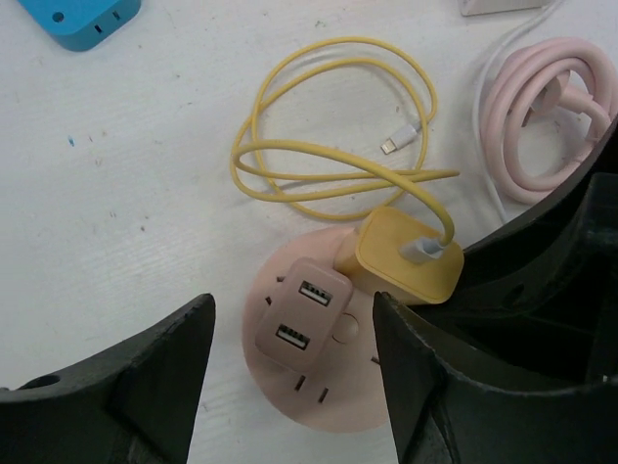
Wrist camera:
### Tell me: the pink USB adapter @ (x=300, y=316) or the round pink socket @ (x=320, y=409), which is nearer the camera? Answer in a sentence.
The pink USB adapter sits closer.

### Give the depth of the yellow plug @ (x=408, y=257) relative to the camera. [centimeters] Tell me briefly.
Close to 14.1 centimetres.

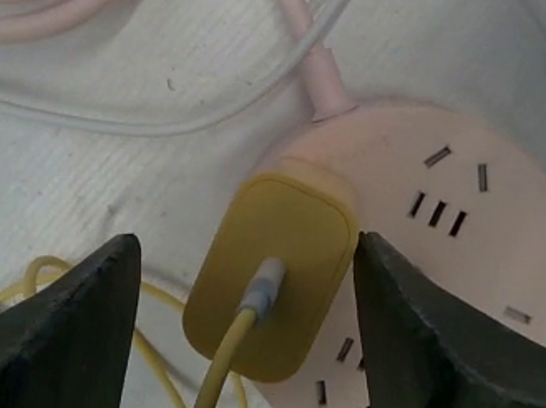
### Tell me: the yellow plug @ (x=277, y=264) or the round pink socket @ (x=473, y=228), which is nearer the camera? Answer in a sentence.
The yellow plug sits closer.

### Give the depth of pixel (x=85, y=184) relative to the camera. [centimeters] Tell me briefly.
Close to 20.6 centimetres.

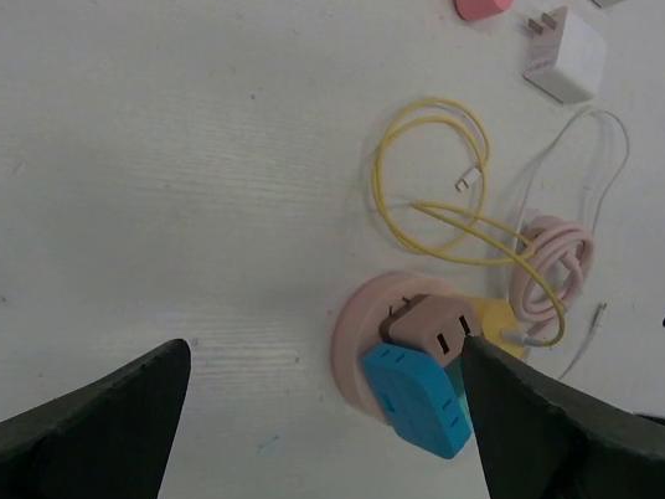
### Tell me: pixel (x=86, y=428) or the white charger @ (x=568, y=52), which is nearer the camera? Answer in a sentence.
Pixel (x=86, y=428) sits closer.

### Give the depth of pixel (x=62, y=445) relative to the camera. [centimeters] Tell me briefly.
Close to 8.1 centimetres.

